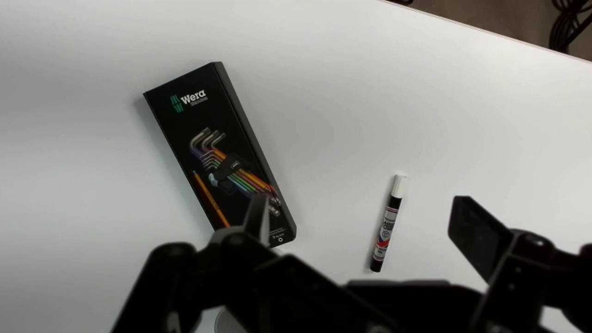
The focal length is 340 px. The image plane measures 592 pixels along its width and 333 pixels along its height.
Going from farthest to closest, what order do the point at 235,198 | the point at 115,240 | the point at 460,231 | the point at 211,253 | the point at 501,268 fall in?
the point at 115,240
the point at 235,198
the point at 460,231
the point at 211,253
the point at 501,268

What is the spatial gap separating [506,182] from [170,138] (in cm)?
43.4

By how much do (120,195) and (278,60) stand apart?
290mm

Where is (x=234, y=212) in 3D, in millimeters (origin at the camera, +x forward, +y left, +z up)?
(440, 82, -57)

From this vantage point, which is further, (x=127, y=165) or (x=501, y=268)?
(x=127, y=165)

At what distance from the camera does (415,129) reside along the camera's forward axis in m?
0.431

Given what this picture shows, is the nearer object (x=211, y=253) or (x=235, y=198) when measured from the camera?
(x=211, y=253)

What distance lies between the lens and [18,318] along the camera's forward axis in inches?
21.55

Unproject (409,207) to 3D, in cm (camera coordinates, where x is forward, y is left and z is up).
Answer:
(46.2, -15.2, -5.4)

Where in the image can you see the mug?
[226, 323]

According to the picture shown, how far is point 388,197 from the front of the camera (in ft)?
1.506

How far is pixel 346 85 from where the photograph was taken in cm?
42.0

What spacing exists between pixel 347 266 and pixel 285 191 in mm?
146

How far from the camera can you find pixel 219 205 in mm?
438

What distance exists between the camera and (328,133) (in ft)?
1.437

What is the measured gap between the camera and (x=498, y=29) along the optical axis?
1079 mm

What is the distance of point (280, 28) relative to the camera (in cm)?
40.5

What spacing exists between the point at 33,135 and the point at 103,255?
19.4 centimetres
